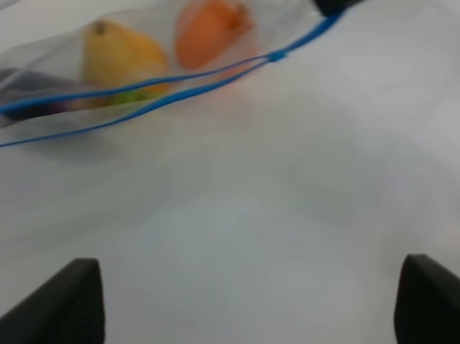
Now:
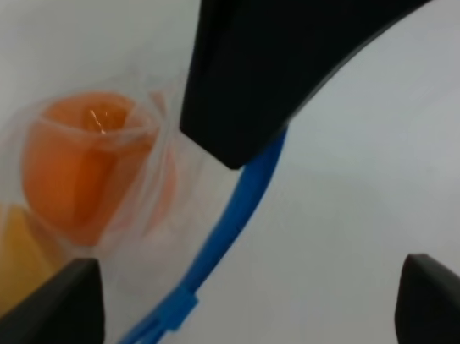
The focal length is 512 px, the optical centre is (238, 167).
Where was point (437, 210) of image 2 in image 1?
[386, 137]
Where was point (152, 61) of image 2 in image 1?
[258, 20]
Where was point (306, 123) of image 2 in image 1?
[335, 79]
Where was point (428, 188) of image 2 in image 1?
[386, 126]
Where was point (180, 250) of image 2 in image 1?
[246, 113]
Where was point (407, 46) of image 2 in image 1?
[401, 62]
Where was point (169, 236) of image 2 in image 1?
[243, 105]
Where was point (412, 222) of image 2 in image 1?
[372, 138]
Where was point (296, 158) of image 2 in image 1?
[324, 93]
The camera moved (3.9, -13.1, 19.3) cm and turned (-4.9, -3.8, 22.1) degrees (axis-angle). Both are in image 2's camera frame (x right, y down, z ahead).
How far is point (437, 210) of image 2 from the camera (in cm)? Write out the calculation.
Match in image 1: (386, 137)
Lens distortion: small
Without the rotation = (386, 137) rotated by (4.9, 3.8, -22.1) degrees = (393, 31)
Shift in y = 31 - 210 = -179 px
Pixels from centre = 31 - 167 = -136 px
Depth = (focal length * move down - pixels from centre * move ahead) / shift = (512 * (-13.1) - (-136) * 19.3) / (-179) = (-6707.2 - (-2624.8)) / (-179) = -4082.4 / (-179) = 22.8 cm
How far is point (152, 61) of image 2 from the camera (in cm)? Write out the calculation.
Match in image 1: (258, 20)
Lens distortion: small
Without the rotation = (258, 20) rotated by (4.9, 3.8, -22.1) degrees = (225, -31)
Shift in y = -31 - 61 = -92 px
Pixels from centre = -31 - 167 = -198 px
Depth = (focal length * move down - pixels from centre * move ahead) / shift = (512 * (-13.1) - (-198) * 19.3) / (-92) = (-6707.2 - (-3821.4)) / (-92) = -2885.8 / (-92) = 31.4 cm
